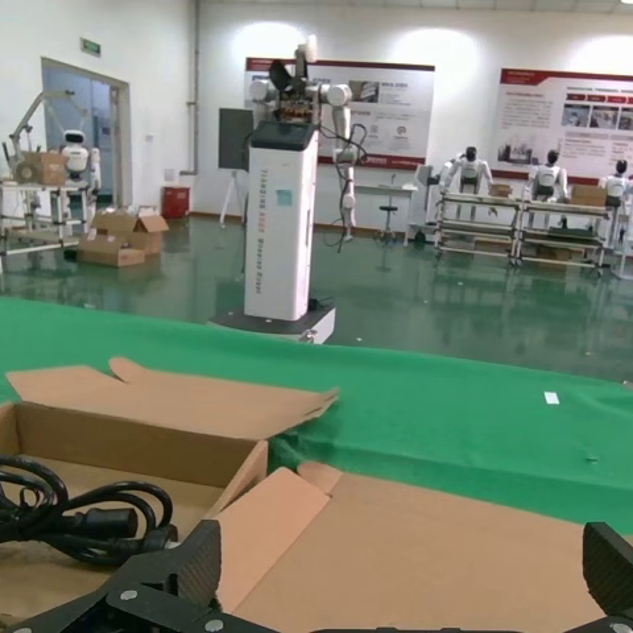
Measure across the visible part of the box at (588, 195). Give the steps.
Real size ~ 36.6 cm
Opposite edges: (571, 193), (606, 198)
Size in the image = sqrt((606 - 571)**2 + (198 - 193)**2) = 35 px
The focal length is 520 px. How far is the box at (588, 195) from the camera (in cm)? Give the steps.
Depth = focal length * real size / size in the image = 520 * 36.6 / 35 = 543.8 cm
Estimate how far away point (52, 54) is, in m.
5.021
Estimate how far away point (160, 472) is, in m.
0.470
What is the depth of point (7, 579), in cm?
34.8
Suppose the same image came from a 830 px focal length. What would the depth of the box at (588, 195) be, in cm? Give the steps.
Depth = focal length * real size / size in the image = 830 * 36.6 / 35 = 867.9 cm
